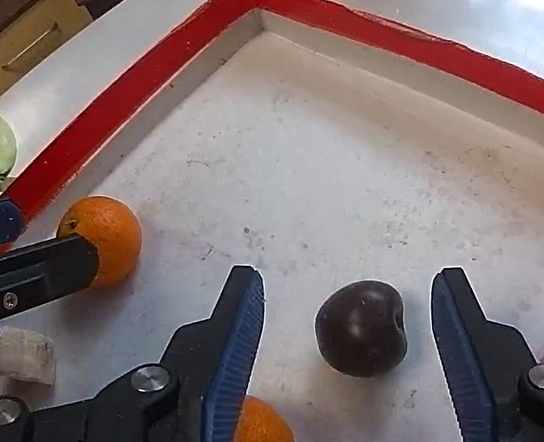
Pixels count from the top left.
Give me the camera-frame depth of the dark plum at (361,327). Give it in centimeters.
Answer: ~13.9 centimeters.
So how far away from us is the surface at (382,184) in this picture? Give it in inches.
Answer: ~7.2 inches.
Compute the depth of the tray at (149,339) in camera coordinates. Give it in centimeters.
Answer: ~18.2 centimeters.
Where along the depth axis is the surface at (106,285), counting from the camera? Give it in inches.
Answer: ~7.6 inches.
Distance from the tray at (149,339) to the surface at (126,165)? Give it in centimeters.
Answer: ~8.9 centimeters.
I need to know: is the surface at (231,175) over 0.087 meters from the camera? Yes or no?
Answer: Yes.
